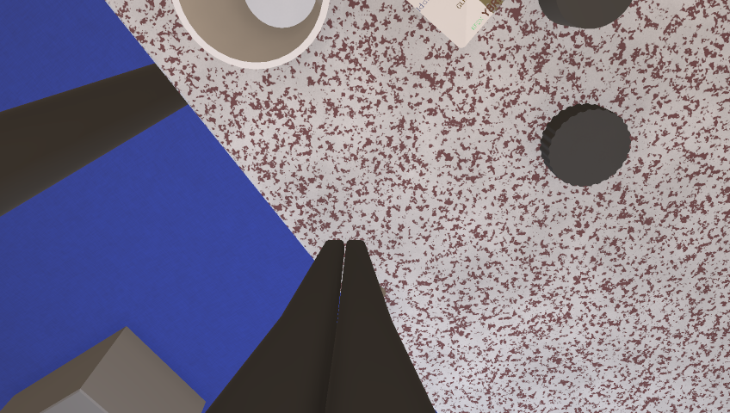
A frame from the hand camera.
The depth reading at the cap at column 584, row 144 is 30 cm.
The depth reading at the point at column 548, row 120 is 31 cm.
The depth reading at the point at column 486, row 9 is 28 cm.
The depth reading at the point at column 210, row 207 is 130 cm.
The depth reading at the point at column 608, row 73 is 30 cm.
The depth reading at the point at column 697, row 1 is 28 cm.
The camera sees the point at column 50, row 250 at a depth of 136 cm.
